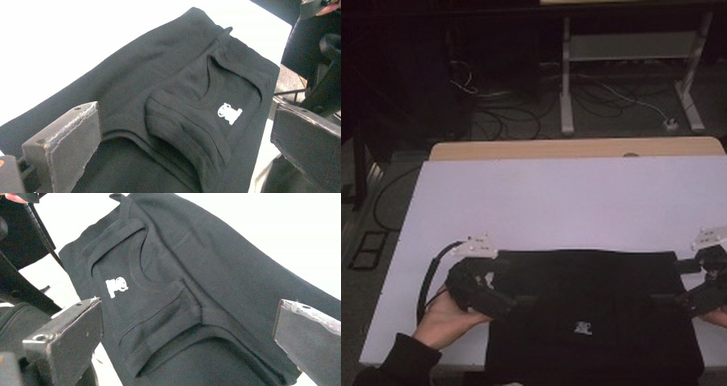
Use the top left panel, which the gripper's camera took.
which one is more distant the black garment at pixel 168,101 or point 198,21 point 198,21
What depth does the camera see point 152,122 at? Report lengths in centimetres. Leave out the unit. 16.6
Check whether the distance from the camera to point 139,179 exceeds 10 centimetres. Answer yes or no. yes
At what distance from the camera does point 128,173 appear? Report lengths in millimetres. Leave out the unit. 162
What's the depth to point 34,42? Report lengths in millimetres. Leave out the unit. 211
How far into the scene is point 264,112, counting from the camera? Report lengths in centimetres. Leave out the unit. 26.3
